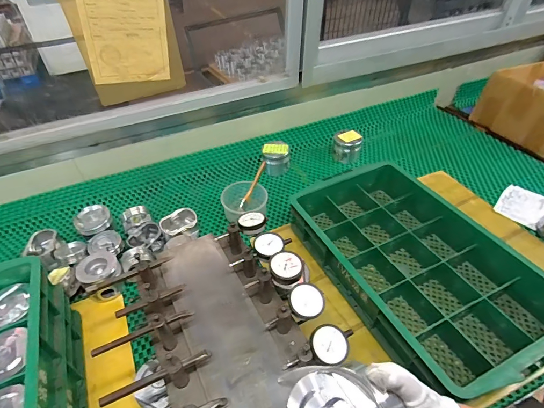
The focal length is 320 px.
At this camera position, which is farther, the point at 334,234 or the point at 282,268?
the point at 334,234

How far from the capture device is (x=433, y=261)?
731 mm

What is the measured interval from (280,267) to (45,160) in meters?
0.90

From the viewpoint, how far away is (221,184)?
101.8 cm

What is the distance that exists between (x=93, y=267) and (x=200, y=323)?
1.102ft

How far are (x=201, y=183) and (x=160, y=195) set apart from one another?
0.432 ft

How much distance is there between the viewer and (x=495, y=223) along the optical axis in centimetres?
88.2

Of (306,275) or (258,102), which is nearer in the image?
(306,275)

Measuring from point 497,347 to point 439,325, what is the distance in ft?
0.36

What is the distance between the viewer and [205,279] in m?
0.57

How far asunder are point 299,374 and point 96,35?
790 mm

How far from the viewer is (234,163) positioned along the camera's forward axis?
3.450 feet

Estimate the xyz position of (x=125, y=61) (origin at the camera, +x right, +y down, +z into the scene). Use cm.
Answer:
(-35.7, -34.5, 75.0)

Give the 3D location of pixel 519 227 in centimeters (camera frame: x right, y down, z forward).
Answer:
(60.0, 5.7, 84.4)

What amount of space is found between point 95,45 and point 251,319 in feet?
2.26

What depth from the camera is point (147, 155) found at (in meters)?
0.95

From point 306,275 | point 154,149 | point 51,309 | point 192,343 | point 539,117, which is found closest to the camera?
point 192,343

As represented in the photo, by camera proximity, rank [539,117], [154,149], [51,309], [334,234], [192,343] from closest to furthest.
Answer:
1. [192,343]
2. [51,309]
3. [334,234]
4. [154,149]
5. [539,117]

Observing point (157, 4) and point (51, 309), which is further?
point (157, 4)

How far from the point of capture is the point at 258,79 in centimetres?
96.5

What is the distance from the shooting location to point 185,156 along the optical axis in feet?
3.24

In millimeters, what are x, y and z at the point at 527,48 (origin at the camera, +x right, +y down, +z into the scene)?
(1146, -705, 1563)

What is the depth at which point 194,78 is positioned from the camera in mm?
2031
